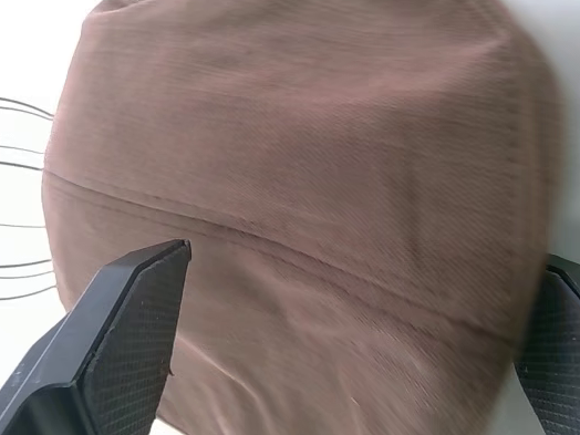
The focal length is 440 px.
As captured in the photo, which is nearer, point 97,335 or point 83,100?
point 97,335

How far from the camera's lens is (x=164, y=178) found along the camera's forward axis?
119mm

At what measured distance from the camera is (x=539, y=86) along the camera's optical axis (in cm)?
7.5

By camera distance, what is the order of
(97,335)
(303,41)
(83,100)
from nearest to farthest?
(97,335) → (303,41) → (83,100)

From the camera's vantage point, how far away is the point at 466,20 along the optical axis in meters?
0.082

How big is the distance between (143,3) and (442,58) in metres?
0.099

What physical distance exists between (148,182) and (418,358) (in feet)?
0.279

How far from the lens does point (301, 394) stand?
0.114 m

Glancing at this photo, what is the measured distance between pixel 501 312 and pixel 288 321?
4.9 centimetres

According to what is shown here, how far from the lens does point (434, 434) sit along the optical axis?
84 millimetres

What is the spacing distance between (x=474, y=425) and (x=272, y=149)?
0.070m

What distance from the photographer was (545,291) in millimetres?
75

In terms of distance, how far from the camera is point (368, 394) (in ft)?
0.303

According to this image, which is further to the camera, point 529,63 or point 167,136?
point 167,136

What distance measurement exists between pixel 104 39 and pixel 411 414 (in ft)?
0.458

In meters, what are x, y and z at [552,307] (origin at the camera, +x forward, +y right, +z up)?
(0.073, 0.045, -0.016)

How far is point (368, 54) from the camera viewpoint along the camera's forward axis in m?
0.091

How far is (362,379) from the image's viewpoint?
9.2 centimetres

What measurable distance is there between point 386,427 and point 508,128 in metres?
0.064

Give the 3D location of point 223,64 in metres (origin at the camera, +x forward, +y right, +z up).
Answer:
(0.111, -0.017, 0.039)

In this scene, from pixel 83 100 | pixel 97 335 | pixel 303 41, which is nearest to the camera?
pixel 97 335

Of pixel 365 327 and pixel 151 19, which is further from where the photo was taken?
pixel 151 19

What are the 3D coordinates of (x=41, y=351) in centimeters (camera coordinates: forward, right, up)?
(6.3, -3.6, -1.9)
